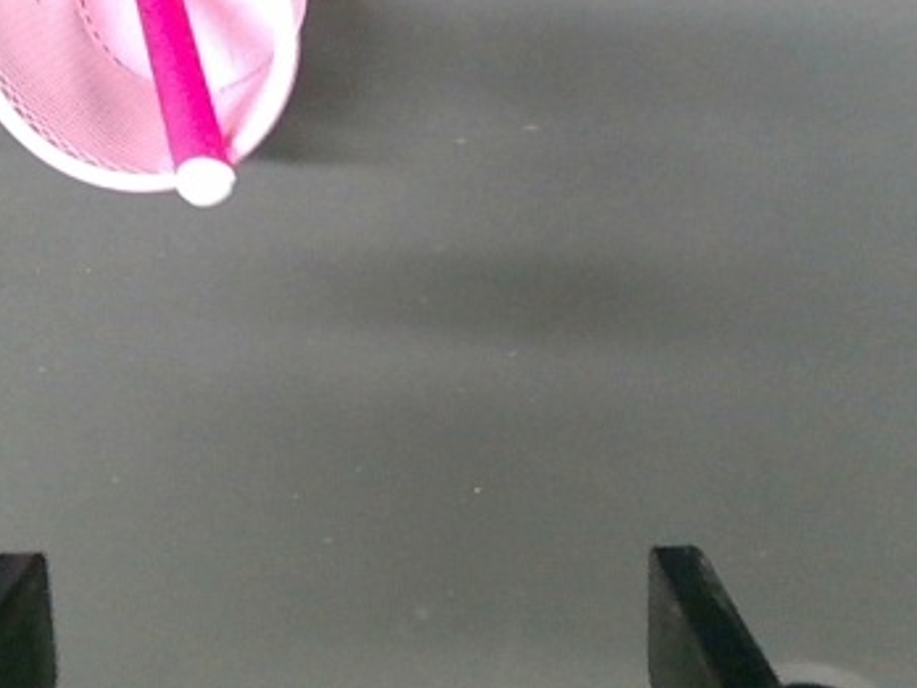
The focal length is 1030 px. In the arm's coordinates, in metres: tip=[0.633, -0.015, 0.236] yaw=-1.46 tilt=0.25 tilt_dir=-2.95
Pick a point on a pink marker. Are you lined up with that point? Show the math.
Pink marker: at (175, 59)
Going straight down, the gripper lands at: (376, 185)
Gap right in the image: about -0.053 m
Gap up in the image: about 0.065 m
Image right, in the arm's axes = (cos(yaw), sin(yaw)) = (cos(-1.46), sin(-1.46)) = (0.111, -0.994)
Image up, in the arm's axes = (-sin(yaw), cos(yaw)) = (0.994, 0.111)
Move = gap right * image right + gap up * image up = -0.053 * (0.111, -0.994) + 0.065 * (0.994, 0.111) = (0.059, 0.060) m
New position = tip + move = (0.633, -0.015) + (0.059, 0.060) = (0.692, 0.045) m
Distance to move = sqrt(0.059^2 + 0.060^2) = 0.084 m
Lined up (within 0.02 m)? 0.084 >= 0.02, so no
